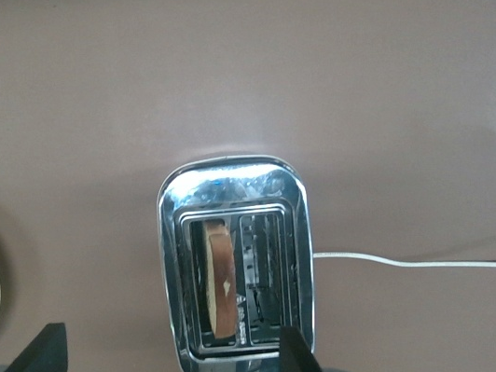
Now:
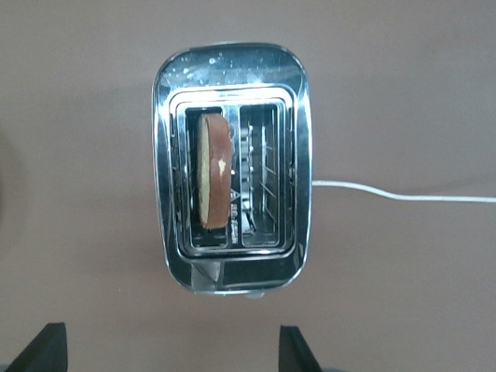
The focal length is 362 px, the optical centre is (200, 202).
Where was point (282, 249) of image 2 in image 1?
hidden
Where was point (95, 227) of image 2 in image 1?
[108, 306]
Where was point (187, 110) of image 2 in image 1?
[192, 222]
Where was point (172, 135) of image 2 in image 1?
[178, 245]
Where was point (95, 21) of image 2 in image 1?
[100, 115]
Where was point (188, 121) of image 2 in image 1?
[193, 232]
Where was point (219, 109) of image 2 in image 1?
[221, 220]
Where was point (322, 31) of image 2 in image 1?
[316, 112]
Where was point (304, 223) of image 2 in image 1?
[309, 321]
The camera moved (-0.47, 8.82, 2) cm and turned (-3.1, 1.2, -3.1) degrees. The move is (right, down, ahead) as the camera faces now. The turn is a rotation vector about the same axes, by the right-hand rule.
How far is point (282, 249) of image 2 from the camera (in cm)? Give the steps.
In image 1: hidden, so can't triangulate
Depth ≈ 37.2 cm
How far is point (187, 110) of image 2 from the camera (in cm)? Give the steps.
In image 1: (192, 222)
Lens distortion: small
Corrected for the turn = (192, 222) rotated by (3.1, -1.2, 3.1) degrees = (184, 202)
Disparity in y = 202 - 110 = 92 px
Pixels from centre = 202 - 202 = 0 px
Depth = (focal length · move down - pixels from centre · move ahead) / disparity = (362 · 8.82 - 0 · 2) / 92 = (3192.84 - 0) / 92 = 3192.84 / 92 = 34.7 cm
